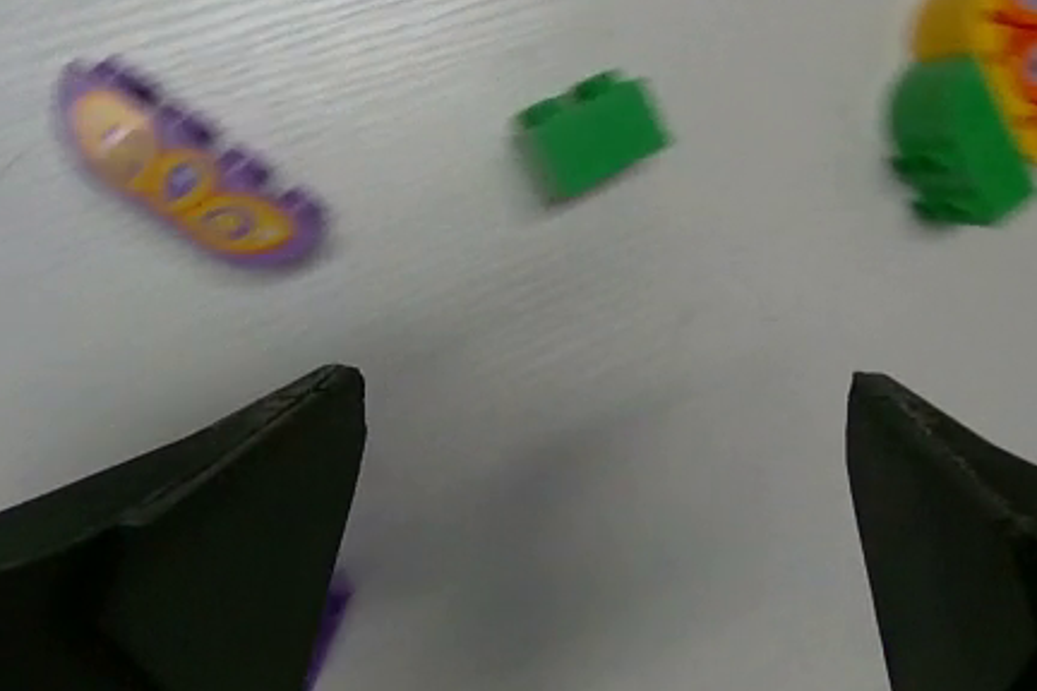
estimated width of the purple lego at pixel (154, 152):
2.3cm
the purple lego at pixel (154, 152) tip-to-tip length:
6.3cm
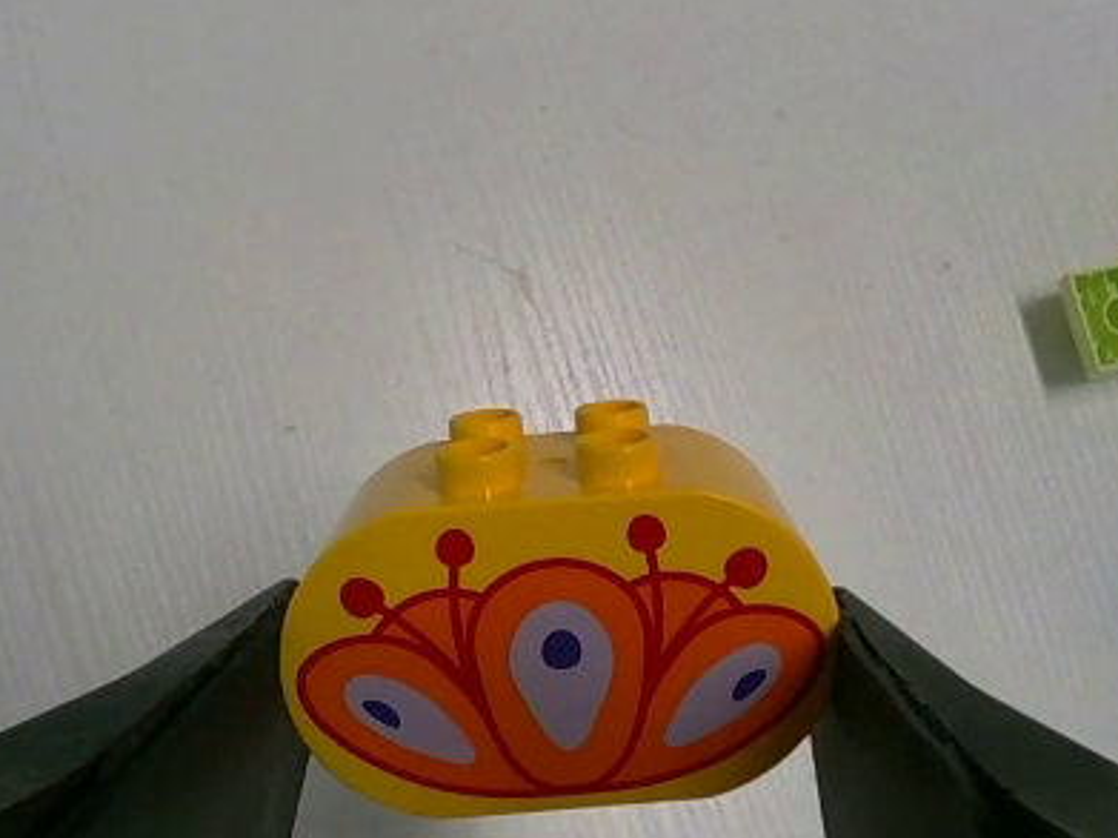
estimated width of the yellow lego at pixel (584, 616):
6.0cm
